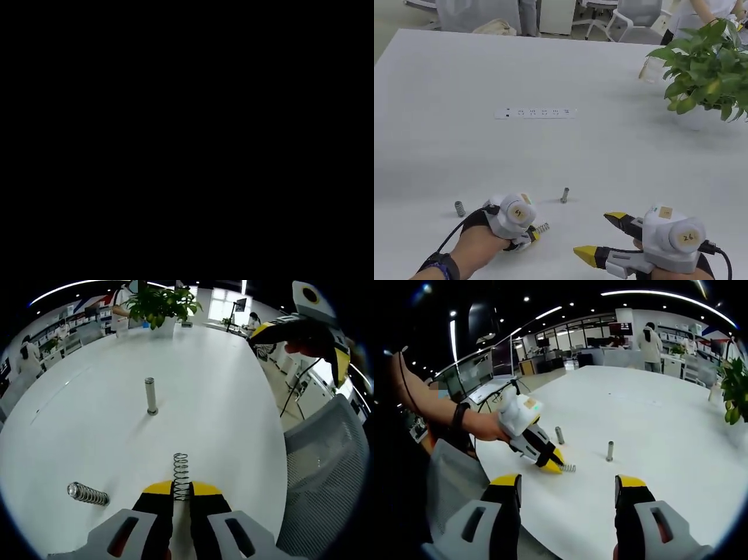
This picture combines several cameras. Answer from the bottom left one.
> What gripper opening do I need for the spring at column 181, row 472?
1.7 cm
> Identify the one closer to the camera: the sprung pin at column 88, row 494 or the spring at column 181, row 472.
the sprung pin
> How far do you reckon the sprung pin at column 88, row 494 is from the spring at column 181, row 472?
10.0 cm
